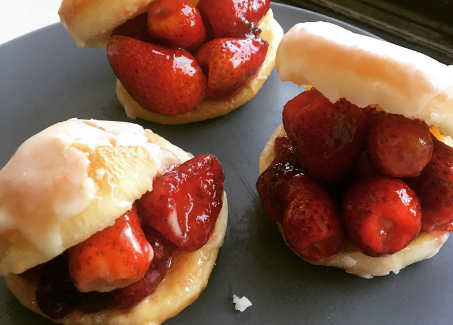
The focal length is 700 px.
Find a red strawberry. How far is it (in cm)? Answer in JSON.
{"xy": [156, 75], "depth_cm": 31.1}
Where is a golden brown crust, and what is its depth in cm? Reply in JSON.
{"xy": [158, 301], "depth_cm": 26.4}
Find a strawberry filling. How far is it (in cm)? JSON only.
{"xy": [135, 244], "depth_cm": 24.3}
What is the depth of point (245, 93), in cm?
34.2
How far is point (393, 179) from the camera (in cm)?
25.7
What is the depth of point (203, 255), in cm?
27.7
